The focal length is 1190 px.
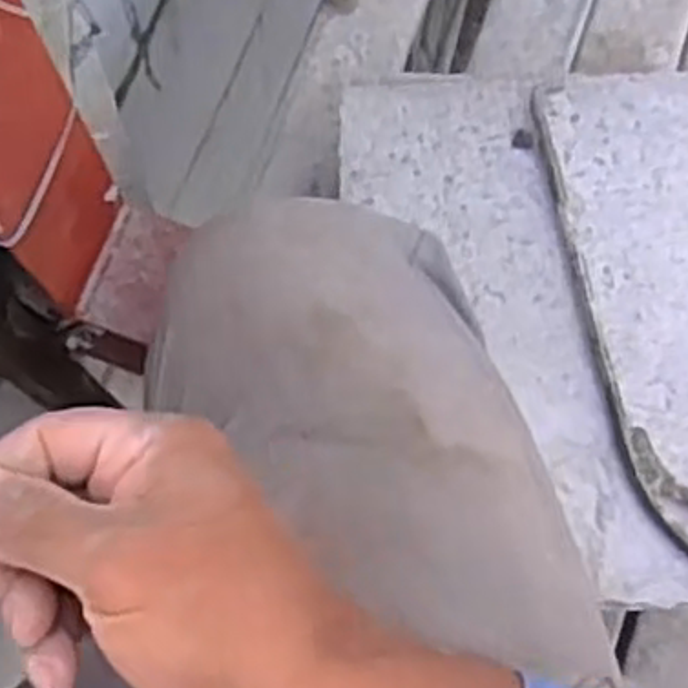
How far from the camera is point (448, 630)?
51.4cm

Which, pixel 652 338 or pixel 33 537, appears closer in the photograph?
pixel 33 537

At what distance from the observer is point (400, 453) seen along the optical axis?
54.7 centimetres

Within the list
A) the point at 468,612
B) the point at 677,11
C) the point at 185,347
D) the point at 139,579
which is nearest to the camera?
the point at 139,579

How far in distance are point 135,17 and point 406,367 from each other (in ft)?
2.131

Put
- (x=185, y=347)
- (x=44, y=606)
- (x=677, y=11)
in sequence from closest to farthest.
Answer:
(x=44, y=606), (x=185, y=347), (x=677, y=11)

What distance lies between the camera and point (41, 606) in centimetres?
35.5

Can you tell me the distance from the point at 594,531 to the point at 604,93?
0.295 m

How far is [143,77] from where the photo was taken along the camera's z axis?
1.190 meters

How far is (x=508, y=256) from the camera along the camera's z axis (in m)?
0.787

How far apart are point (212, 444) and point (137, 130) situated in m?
0.910

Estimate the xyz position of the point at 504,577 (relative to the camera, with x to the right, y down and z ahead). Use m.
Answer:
(0.071, 0.104, 0.530)

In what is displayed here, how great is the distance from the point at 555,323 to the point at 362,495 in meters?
0.282

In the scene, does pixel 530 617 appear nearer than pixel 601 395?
Yes

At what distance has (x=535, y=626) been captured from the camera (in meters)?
0.519

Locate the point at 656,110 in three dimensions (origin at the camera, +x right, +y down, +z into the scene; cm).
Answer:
(21.0, -15.7, 80.4)

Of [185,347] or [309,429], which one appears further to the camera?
[185,347]

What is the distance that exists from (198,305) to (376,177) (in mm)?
218

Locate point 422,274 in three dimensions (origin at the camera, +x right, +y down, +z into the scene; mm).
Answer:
(44, -39, 670)

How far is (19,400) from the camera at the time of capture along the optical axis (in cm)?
114.0

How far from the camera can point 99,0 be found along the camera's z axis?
3.281ft

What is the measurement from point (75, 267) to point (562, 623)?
0.523 m

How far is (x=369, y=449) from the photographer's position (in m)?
0.547
